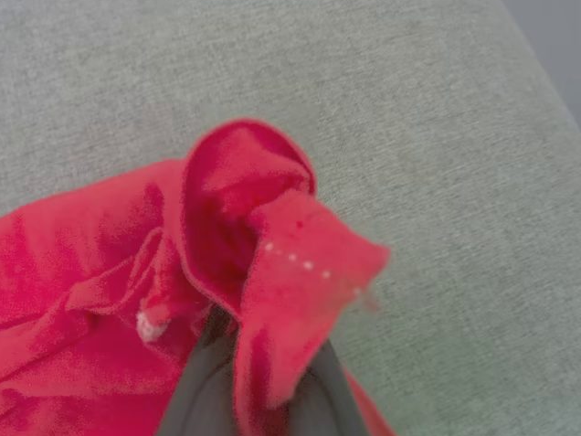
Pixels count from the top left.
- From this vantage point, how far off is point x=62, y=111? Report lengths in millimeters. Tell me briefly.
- Point x=62, y=111 sits 187 mm from the camera.
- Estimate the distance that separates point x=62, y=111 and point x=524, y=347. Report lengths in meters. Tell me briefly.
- The actual distance between point x=62, y=111 and point x=524, y=347 is close to 0.210 m.
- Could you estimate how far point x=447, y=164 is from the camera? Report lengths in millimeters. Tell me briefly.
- Point x=447, y=164 has a depth from the camera of 195 mm.
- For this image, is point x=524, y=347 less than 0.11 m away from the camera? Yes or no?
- No.
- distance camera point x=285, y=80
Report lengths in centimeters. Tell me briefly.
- Looking through the camera, point x=285, y=80 is about 19.8 cm away.
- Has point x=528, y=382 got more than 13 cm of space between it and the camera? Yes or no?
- Yes.
